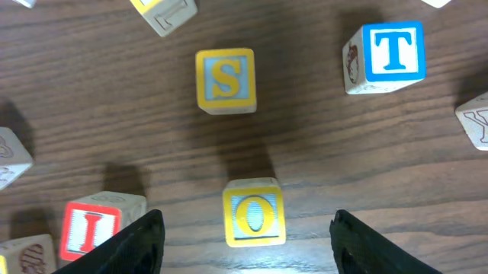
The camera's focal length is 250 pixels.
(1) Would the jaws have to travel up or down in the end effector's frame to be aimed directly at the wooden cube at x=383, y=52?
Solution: up
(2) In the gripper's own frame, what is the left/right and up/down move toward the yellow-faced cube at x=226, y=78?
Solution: left 0.9 cm, up 4.3 cm
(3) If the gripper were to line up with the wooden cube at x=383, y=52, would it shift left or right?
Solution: right
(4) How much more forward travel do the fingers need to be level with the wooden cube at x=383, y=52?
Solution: 5.8 cm
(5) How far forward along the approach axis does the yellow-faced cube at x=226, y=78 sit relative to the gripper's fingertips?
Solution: 5.6 cm
